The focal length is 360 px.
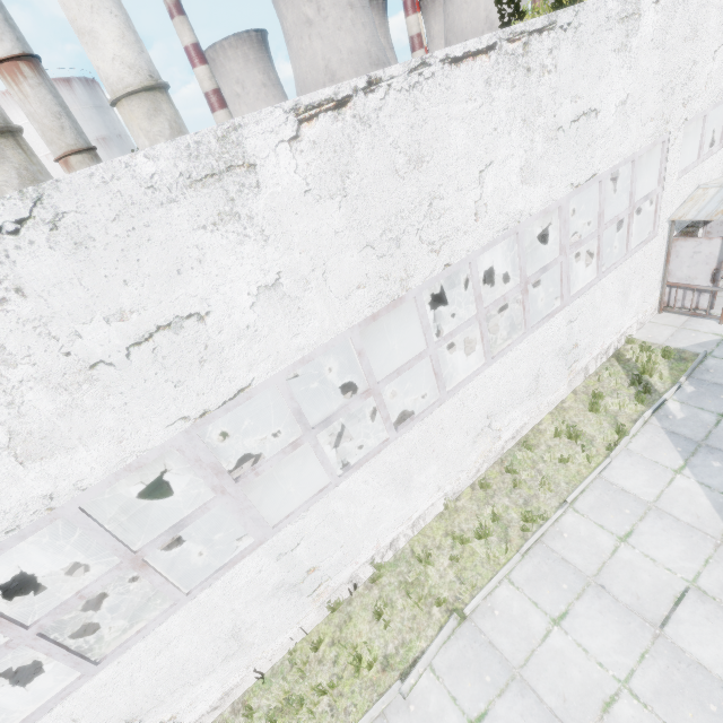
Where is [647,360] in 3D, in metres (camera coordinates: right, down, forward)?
(7.33, -0.01, 9.25)

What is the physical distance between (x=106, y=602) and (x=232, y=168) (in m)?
10.7

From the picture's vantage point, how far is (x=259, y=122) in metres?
3.91

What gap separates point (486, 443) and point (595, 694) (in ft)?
14.1

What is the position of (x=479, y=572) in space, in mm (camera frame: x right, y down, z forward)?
(2269, 4050, 6949)

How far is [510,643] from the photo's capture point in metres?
5.95

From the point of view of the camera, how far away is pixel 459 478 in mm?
8188

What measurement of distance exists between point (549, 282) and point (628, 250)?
18.1 feet

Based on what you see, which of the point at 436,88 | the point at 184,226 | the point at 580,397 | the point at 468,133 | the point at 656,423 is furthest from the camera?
the point at 580,397

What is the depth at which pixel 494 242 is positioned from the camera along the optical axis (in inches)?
255

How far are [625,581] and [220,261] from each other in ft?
26.3

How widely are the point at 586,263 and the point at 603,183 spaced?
8.29 m

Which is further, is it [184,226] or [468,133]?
[468,133]

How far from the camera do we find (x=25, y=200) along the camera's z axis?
3.15 m

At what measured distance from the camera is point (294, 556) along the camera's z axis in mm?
6195

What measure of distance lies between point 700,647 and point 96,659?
854cm

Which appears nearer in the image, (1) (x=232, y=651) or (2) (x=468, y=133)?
(2) (x=468, y=133)

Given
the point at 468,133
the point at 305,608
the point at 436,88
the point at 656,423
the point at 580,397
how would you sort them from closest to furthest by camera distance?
the point at 436,88
the point at 468,133
the point at 305,608
the point at 656,423
the point at 580,397

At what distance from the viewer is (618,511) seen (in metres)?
7.05

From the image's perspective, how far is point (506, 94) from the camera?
18.2ft

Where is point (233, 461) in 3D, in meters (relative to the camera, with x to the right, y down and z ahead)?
(-4.18, 3.26, 11.80)

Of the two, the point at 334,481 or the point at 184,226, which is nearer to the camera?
the point at 184,226

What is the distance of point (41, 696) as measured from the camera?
757 centimetres
